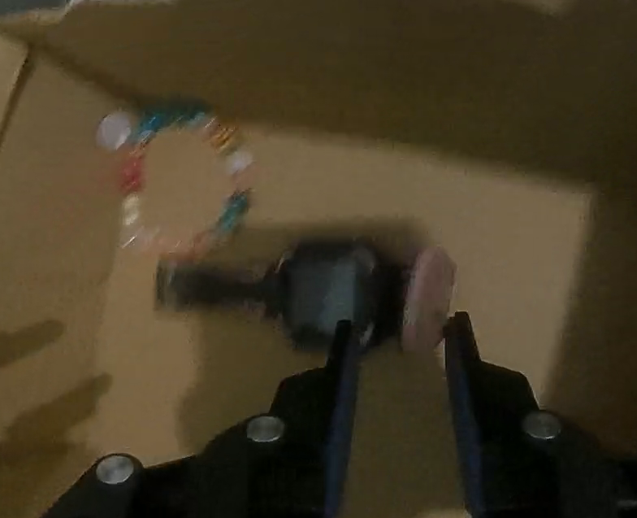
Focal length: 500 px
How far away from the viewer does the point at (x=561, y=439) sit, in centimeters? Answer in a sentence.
The point at (x=561, y=439) sits 7.3 centimeters from the camera.
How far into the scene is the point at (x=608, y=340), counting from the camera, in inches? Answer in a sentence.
The z-distance from the camera to the point at (x=608, y=340) is 5.9 inches.
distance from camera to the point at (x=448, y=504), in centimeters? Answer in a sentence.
The distance from the camera to the point at (x=448, y=504) is 17.2 centimeters.
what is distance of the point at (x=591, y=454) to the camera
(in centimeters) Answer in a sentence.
The point at (x=591, y=454) lies at roughly 6.8 centimeters from the camera.
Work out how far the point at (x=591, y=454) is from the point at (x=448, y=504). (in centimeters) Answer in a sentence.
Taking depth into account, the point at (x=591, y=454) and the point at (x=448, y=504) are 12.2 centimeters apart.
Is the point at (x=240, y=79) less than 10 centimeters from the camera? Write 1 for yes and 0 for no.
0
